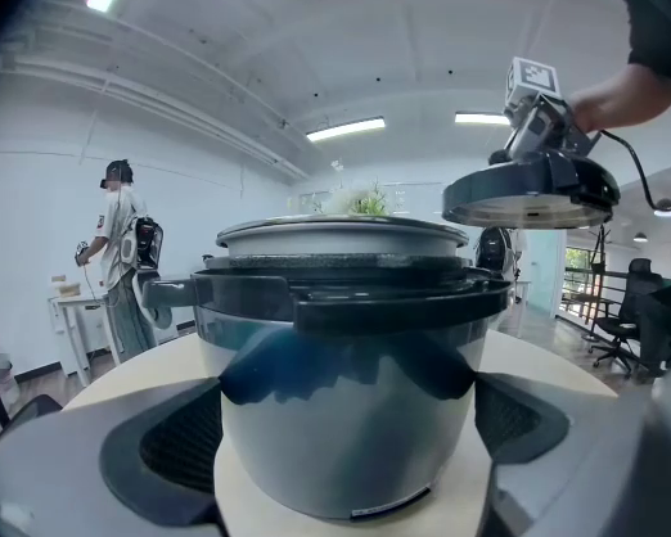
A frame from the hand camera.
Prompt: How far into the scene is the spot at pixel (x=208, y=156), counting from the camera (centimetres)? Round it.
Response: 259 centimetres

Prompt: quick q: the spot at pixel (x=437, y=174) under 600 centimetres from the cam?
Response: yes

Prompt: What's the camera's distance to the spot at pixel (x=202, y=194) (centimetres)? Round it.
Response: 258 centimetres

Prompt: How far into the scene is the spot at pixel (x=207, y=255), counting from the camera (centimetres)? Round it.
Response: 262 centimetres

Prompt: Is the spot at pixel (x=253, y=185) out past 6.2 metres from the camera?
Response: no

